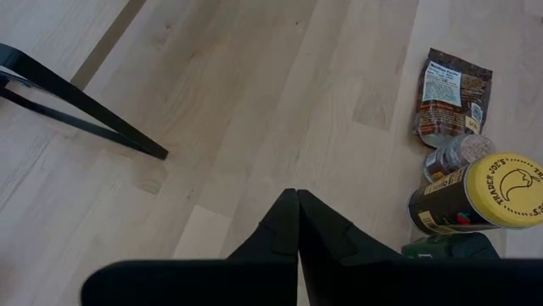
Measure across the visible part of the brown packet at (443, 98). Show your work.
Real size ≈ 7.5 cm
Opposite edges: (418, 95), (487, 106)
Size in the image = √((487 - 418)² + (106 - 95)²) = 70 px
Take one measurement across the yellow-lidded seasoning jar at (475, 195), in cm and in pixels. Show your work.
Real size ≈ 4.6 cm
Opposite edges: (473, 163), (478, 229)
Size in the image = √((478 - 473)² + (229 - 163)²) = 66 px
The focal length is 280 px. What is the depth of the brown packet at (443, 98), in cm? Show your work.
Distance from the camera = focal length · real size / size in the image = 280 · 7.5 / 70 = 30.0 cm
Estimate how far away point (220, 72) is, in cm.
34.2
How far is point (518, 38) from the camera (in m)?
0.340
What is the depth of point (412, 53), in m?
0.339
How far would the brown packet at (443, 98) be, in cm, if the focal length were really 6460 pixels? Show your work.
Distance from the camera = focal length · real size / size in the image = 6460 · 7.5 / 70 = 692.1 cm
